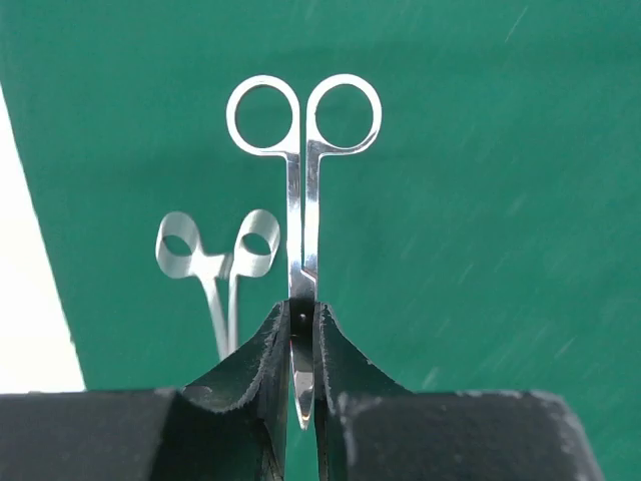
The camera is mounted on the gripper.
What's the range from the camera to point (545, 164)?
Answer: 20.1 cm
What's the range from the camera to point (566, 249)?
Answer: 21.2 cm
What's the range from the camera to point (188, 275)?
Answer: 23.0 cm
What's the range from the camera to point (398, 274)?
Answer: 22.2 cm
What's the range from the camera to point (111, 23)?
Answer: 19.5 cm
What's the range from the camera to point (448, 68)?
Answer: 19.2 cm
